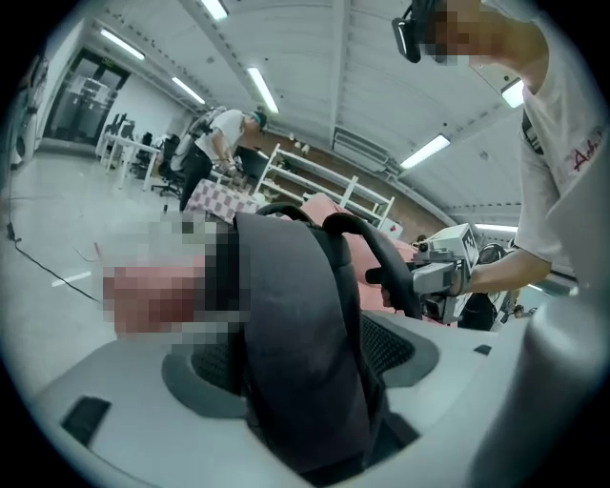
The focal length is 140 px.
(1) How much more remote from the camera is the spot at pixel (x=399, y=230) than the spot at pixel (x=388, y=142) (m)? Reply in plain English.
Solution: From the viewpoint, the spot at pixel (x=399, y=230) is farther than the spot at pixel (x=388, y=142) by approximately 0.63 meters.
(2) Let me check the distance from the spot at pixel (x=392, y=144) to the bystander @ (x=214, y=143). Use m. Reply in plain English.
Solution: Going straight from the spot at pixel (x=392, y=144) to the bystander @ (x=214, y=143) covers 3.16 meters.
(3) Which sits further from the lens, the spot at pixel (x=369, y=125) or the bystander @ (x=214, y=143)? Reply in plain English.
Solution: Measured from the camera, the farther of the bystander @ (x=214, y=143) and the spot at pixel (x=369, y=125) is the spot at pixel (x=369, y=125).
